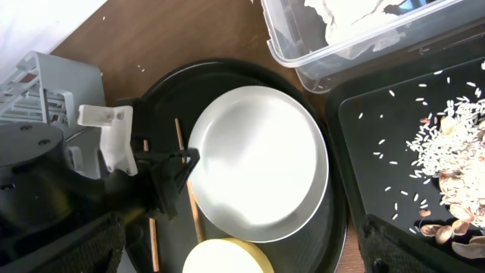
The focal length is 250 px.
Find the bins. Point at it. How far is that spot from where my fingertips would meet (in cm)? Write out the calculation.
Where the fingertips would meet: pixel (239, 226), depth ≈ 9.5 cm
Bins: pixel (236, 254), depth ≈ 28.7 cm
Ahead = object depth - fingertip depth = 28.7 - 9.5 = 19.2 cm
Right of the fingertips ≈ -0.5 cm
Down from the fingertips ≈ 10.4 cm
Straight-line distance = √(ahead² + right² + down²) = √(19.2² + (-0.5)² + 10.4²) = 21.8 cm
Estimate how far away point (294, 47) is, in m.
0.269
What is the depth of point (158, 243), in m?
0.390
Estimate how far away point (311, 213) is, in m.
0.281
